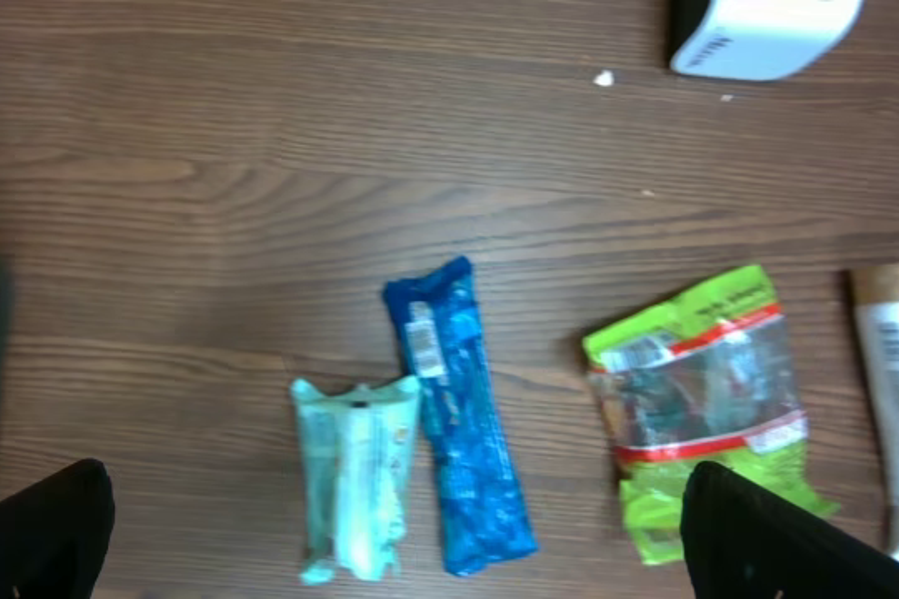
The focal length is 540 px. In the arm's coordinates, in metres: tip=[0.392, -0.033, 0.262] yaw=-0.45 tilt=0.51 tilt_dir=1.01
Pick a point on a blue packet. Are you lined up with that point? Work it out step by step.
Blue packet: at (490, 538)
Going straight down, the gripper lands at: (362, 371)
Error right in the image ≈ 0.080 m
Error up in the image ≈ -0.102 m
Image right, in the arm's axes = (cos(yaw), sin(yaw)) = (cos(-0.45), sin(-0.45)) = (0.900, -0.435)
Image up, in the arm's axes = (-sin(yaw), cos(yaw)) = (0.435, 0.900)
Move = error right × image right + error up × image up = 0.080 × (0.900, -0.435) + (-0.102) × (0.435, 0.900) = (0.028, -0.127) m
Goal = tip + move = (0.392, -0.033) + (0.028, -0.127) = (0.420, -0.160) m
Distance to move = √(0.028² + (-0.127)²) = 0.130 m
Lined up (within 0.02 m)? 0.130 ≥ 0.02, so no
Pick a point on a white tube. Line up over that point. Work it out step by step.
White tube: at (884, 283)
Going straight down, the gripper lands at: (362, 371)
Error right in the image ≈ 0.339 m
Error up in the image ≈ 0.062 m
Image right, in the arm's axes = (cos(yaw), sin(yaw)) = (cos(-0.45), sin(-0.45)) = (0.900, -0.435)
Image up, in the arm's axes = (-sin(yaw), cos(yaw)) = (0.435, 0.900)
Move = error right × image right + error up × image up = 0.339 × (0.900, -0.435) + 0.062 × (0.435, 0.900) = (0.332, -0.092) m
Goal = tip + move = (0.392, -0.033) + (0.332, -0.092) = (0.724, -0.125) m
Distance to move = √(0.332² + (-0.092)²) = 0.345 m
Lined up already (within 0.02 m)? 0.345 ≥ 0.02, so no
